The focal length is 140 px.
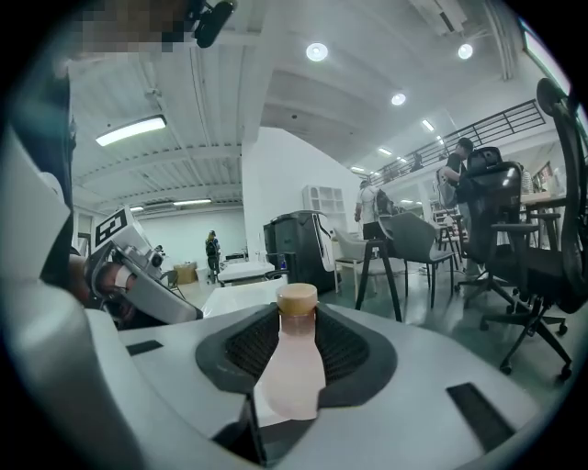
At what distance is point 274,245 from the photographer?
1.992 meters

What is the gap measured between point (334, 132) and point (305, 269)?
6.606 metres

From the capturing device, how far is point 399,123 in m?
4.101

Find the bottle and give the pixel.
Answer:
(295, 373)

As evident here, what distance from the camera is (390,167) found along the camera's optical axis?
5.490 meters

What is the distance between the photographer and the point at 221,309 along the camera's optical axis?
0.462 meters

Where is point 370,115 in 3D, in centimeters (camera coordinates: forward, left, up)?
(418.8, -302.5, 490.7)

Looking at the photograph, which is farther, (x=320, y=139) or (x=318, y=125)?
(x=320, y=139)

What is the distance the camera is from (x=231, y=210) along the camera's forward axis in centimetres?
462.8

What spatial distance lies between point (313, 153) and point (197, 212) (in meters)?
4.203

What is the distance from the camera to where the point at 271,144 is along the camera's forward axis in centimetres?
291.5

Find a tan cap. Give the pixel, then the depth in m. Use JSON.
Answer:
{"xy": [297, 296], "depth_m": 0.099}

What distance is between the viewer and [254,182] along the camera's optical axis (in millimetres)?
2000

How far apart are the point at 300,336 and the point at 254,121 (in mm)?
2275

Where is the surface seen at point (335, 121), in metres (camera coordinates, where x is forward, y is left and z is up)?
(4.756, -1.651, 4.790)

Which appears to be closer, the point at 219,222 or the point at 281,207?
the point at 281,207

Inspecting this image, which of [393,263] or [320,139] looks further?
[320,139]

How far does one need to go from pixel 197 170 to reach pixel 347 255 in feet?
11.814

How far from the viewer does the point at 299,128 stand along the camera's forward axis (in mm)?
5147
